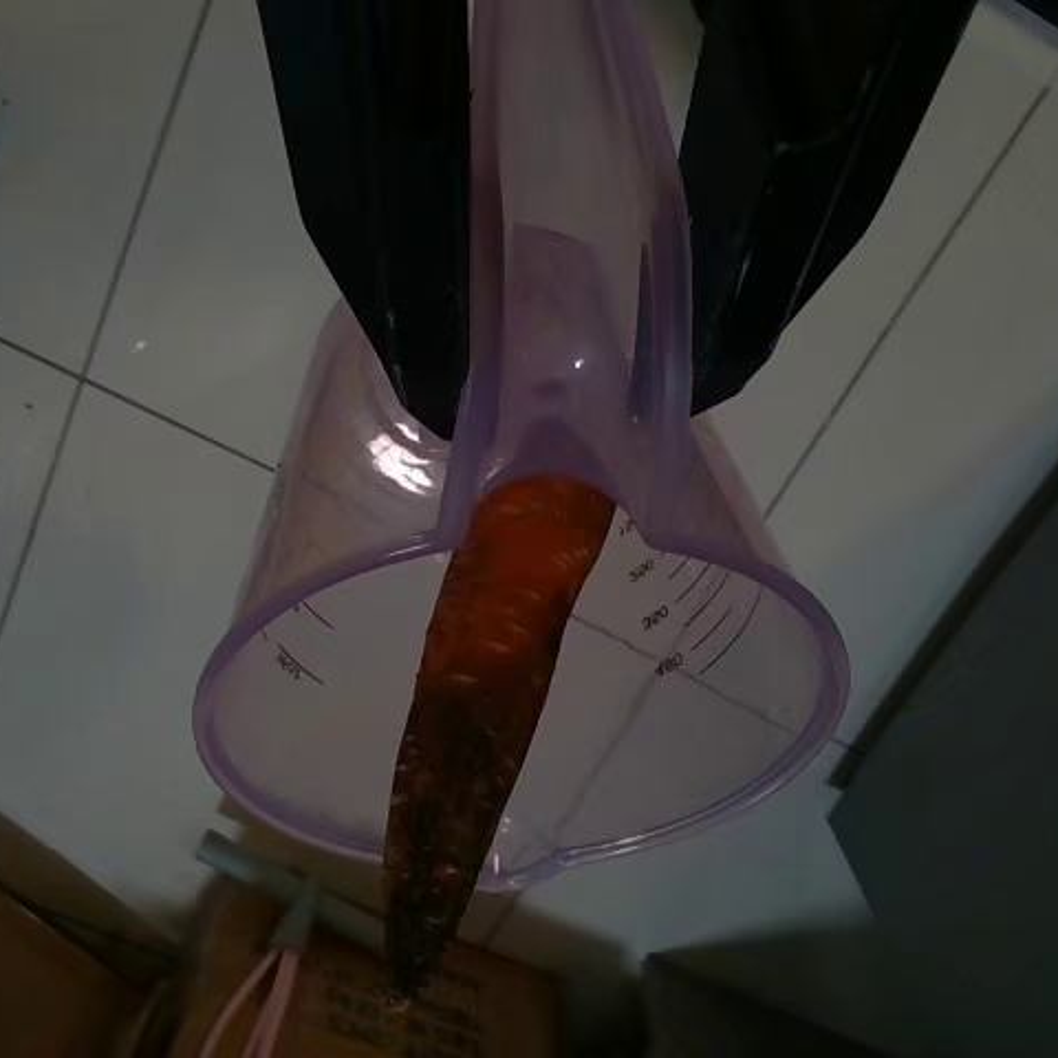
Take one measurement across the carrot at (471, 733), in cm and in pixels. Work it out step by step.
Physical size: about 1.5 cm
Edges: (411, 711), (525, 753)
Size in pixels = sqrt((525 - 411)^2 + (753 - 711)^2) = 121 px
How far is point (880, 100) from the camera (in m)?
0.07
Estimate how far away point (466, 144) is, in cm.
6.9
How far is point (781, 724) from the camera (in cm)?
16.4
